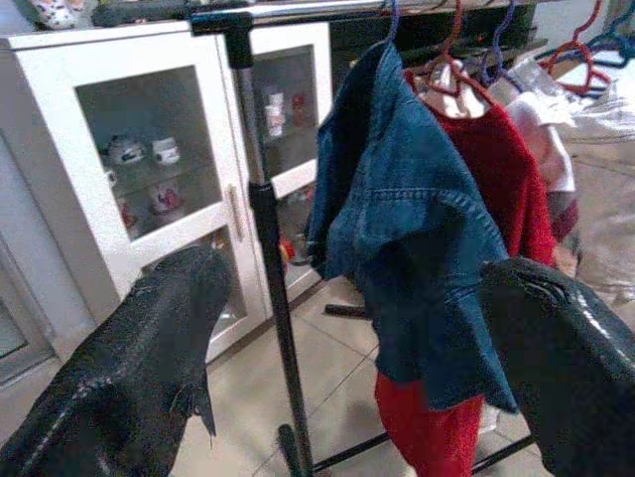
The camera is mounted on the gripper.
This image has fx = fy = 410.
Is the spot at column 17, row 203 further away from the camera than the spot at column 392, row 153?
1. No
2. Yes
2
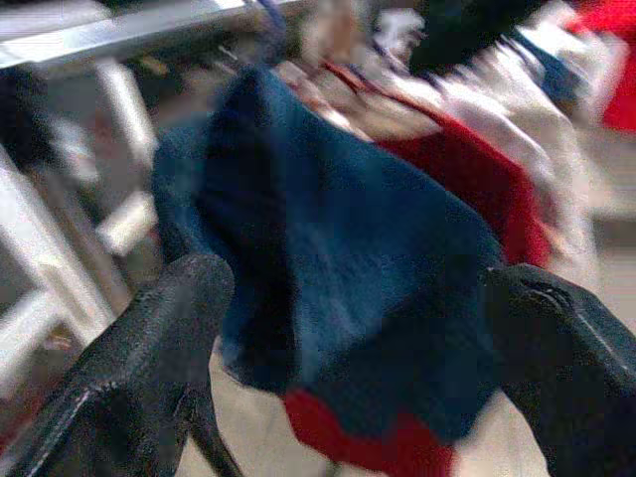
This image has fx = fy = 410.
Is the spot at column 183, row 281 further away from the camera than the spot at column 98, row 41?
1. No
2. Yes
1
